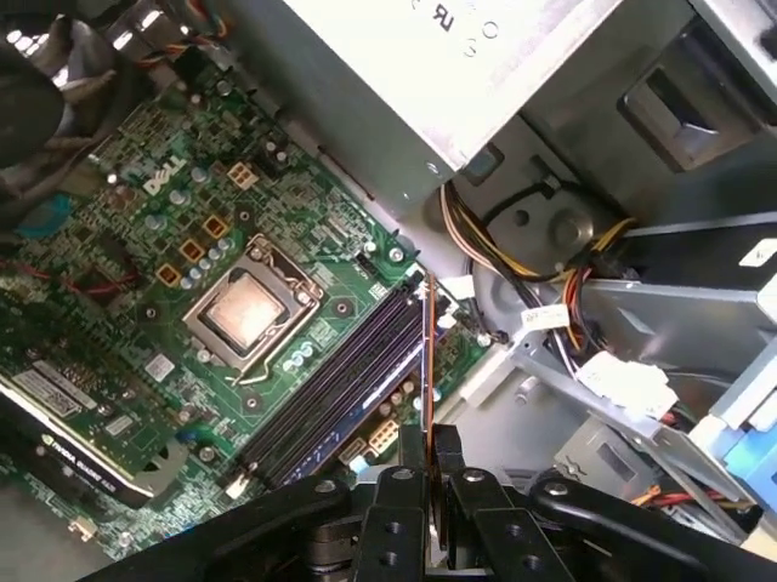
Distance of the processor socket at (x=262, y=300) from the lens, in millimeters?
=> Approx. 266 millimetres.
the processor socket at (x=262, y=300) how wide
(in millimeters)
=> Approx. 66 millimetres.
